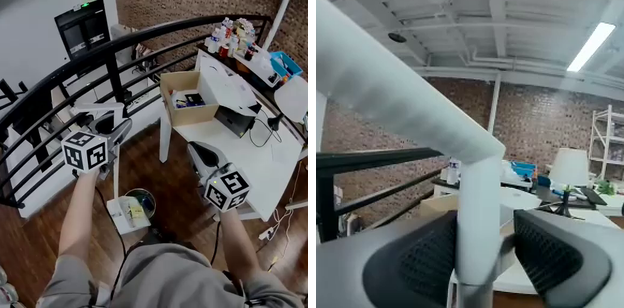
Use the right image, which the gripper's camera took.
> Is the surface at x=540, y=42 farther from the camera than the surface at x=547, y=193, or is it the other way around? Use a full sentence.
Comparing the surface at x=540, y=42 with the surface at x=547, y=193, the object at greater depth is the surface at x=540, y=42.
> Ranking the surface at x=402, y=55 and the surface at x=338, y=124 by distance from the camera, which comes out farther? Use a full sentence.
In terms of distance to the camera, between the surface at x=402, y=55 and the surface at x=338, y=124 the larger belongs to the surface at x=338, y=124.
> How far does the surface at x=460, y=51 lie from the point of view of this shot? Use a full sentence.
The surface at x=460, y=51 appears at a camera distance of 277 cm.
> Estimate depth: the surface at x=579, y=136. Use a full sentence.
From the viewpoint of this photo, the surface at x=579, y=136 is 294 cm away.
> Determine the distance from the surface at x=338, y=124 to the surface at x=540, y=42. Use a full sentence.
The surface at x=338, y=124 and the surface at x=540, y=42 sit about 596 cm from each other.
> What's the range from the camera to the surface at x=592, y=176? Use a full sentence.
The scene depth at the surface at x=592, y=176 is 246 cm.
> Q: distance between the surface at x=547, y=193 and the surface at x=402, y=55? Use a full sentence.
The distance from the surface at x=547, y=193 to the surface at x=402, y=55 is 460 cm.
